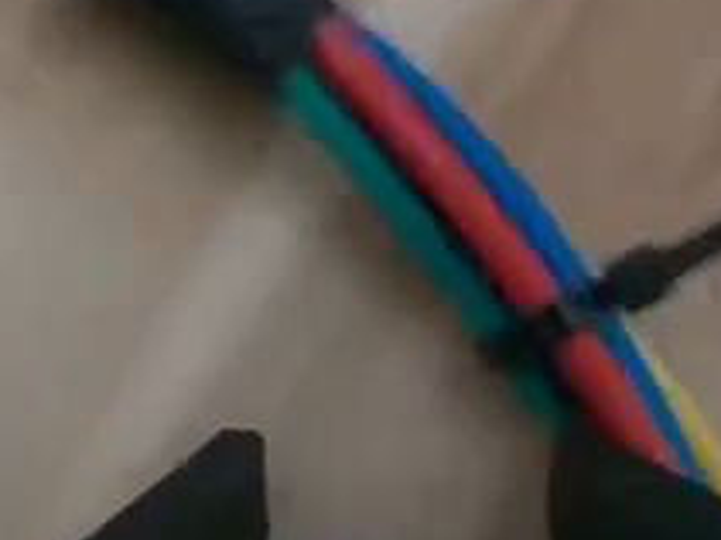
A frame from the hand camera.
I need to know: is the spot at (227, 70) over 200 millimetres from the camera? No
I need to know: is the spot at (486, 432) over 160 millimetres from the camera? No
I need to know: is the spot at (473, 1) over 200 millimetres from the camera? No
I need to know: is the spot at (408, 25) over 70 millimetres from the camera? Yes
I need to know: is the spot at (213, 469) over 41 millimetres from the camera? Yes
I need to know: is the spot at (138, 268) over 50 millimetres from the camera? Yes
